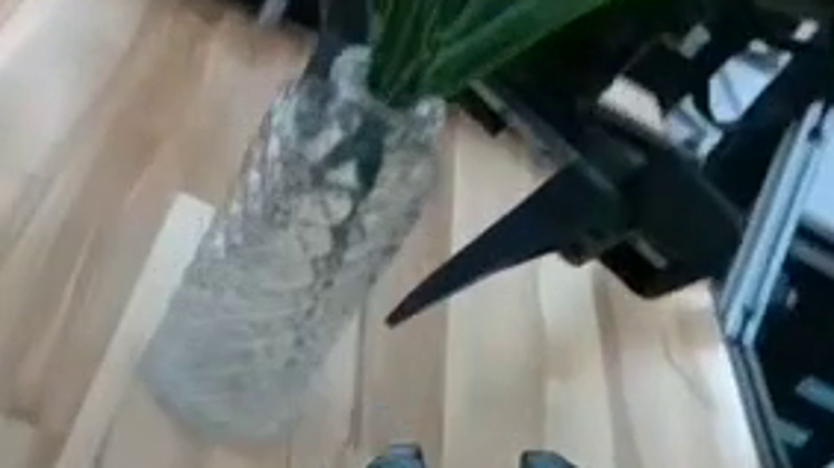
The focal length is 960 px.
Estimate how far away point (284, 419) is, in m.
0.343
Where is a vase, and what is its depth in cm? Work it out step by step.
Position in the image: (334, 189)
Edges: (222, 209), (368, 287)
Apparent size = sqrt((368 - 222)^2 + (287 - 209)^2) = 166 px
Physical size ≈ 5.0 cm
Depth = focal length * physical size / apparent size = 960 * 5.0 / 166 = 28.9 cm
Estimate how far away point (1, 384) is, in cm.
30.5
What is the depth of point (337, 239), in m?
0.274
